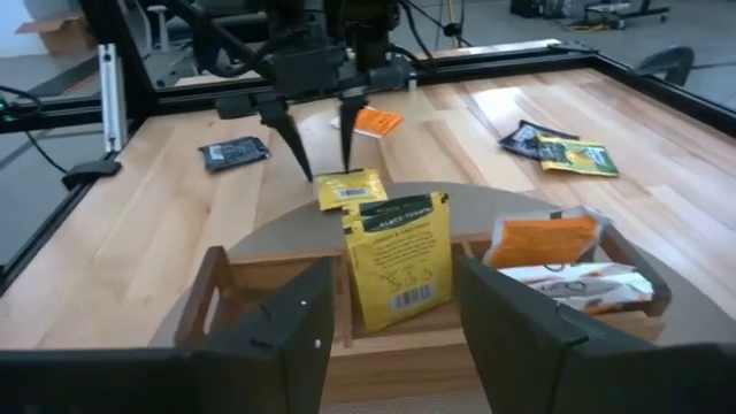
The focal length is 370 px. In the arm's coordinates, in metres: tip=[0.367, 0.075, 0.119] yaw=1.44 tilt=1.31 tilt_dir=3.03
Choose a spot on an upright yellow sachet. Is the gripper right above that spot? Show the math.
Upright yellow sachet: pixel (397, 259)
Going straight down, the gripper lands: below the image
Gap right in the image ≈ 0.003 m
Gap up in the image ≈ 0.086 m
Image right, in the arm's axes = (cos(yaw), sin(yaw)) = (cos(1.44), sin(1.44)) = (0.130, 0.991)
Image up, in the arm's axes = (-sin(yaw), cos(yaw)) = (-0.991, 0.130)
Move = gap right × image right + gap up × image up = 0.003 × (0.130, 0.991) + 0.086 × (-0.991, 0.130) = (-0.085, 0.014) m
New position = tip + move = (0.367, 0.075) + (-0.085, 0.014) = (0.282, 0.089) m
Length of the move = √((-0.085)² + 0.014²) = 0.086 m
Lined up (within 0.02 m)? 0.086 ≥ 0.02, so no
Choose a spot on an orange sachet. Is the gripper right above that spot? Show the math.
Orange sachet: pixel (374, 121)
Going straight down, the gripper lands: below the image
Gap right in the image ≈ -0.007 m
Gap up in the image ≈ 0.387 m
Image right, in the arm's axes = (cos(yaw), sin(yaw)) = (cos(1.44), sin(1.44)) = (0.130, 0.991)
Image up, in the arm's axes = (-sin(yaw), cos(yaw)) = (-0.991, 0.130)
Move = gap right × image right + gap up × image up = -0.007 × (0.130, 0.991) + 0.387 × (-0.991, 0.130) = (-0.384, 0.043) m
New position = tip + move = (0.367, 0.075) + (-0.384, 0.043) = (-0.017, 0.118) m
Length of the move = √((-0.384)² + 0.043²) = 0.386 m
Lined up (within 0.02 m)? 0.386 ≥ 0.02, so no
